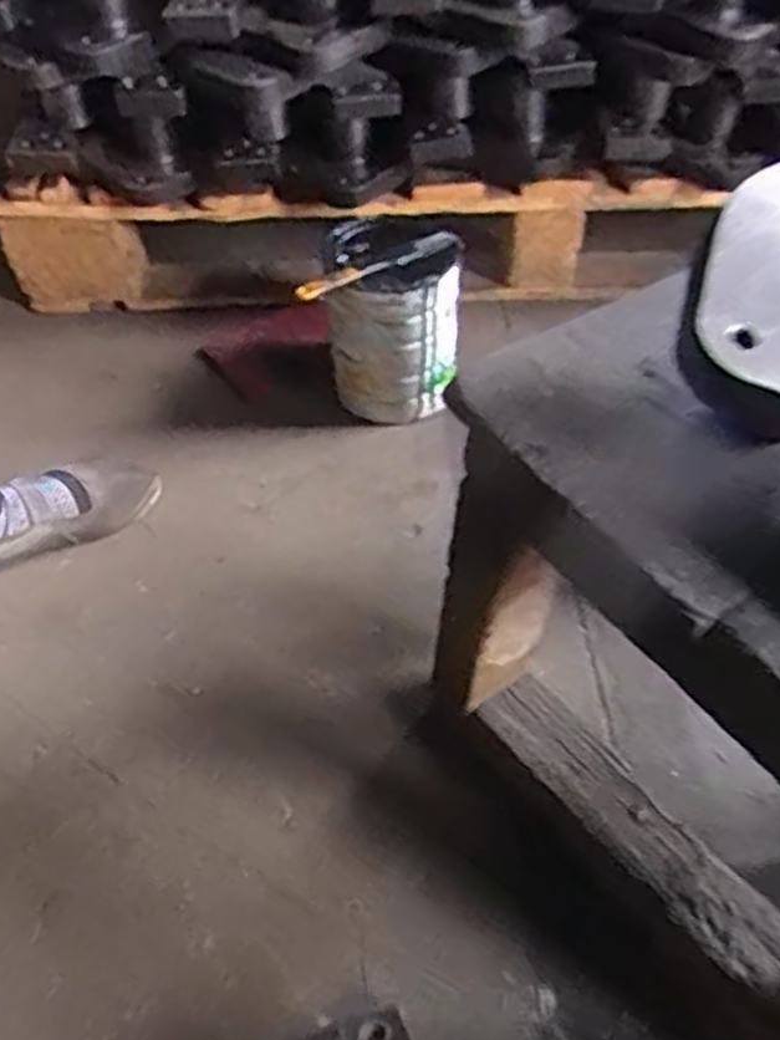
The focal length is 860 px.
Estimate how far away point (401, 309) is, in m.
0.790
